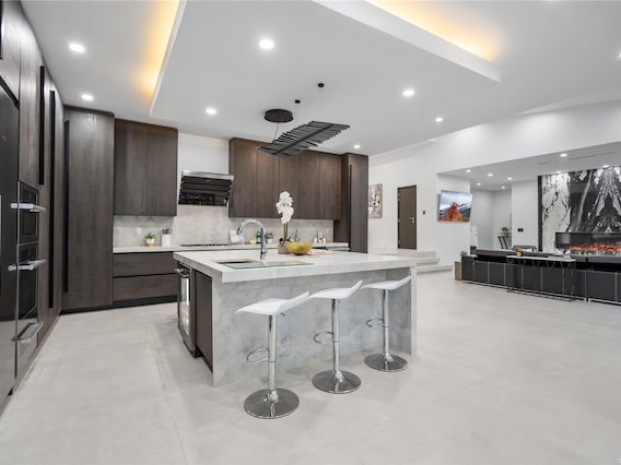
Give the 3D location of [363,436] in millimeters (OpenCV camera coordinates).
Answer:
(304, 1172, 1870)

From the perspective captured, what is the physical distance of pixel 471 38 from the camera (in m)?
3.24

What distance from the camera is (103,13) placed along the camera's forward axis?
275 centimetres

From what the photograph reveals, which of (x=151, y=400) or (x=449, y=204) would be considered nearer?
(x=151, y=400)

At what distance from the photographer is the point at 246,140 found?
6105 millimetres

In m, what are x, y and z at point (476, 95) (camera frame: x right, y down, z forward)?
(2.22, -1.84, 4.38)

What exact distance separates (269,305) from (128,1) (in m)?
2.70

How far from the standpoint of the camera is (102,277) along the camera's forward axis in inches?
187

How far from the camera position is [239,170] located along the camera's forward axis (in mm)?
6026

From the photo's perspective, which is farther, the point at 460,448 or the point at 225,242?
the point at 225,242

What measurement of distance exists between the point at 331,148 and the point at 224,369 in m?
5.22

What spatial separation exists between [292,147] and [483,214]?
11936mm

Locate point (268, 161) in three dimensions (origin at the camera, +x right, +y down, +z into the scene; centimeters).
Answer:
(-81, -138, 627)

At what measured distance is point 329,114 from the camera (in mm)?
4674

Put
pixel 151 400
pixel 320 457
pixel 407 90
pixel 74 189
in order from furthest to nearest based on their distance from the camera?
1. pixel 74 189
2. pixel 407 90
3. pixel 151 400
4. pixel 320 457

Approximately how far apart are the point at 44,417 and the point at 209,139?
499 centimetres

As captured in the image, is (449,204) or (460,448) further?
(449,204)

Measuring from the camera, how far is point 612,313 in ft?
15.6

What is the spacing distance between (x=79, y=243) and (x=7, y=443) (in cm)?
342

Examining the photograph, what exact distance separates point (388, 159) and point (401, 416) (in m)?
10.2

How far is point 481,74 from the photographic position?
11.5 feet

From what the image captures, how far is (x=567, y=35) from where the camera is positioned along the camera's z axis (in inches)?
124

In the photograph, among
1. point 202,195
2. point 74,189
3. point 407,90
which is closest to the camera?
point 407,90
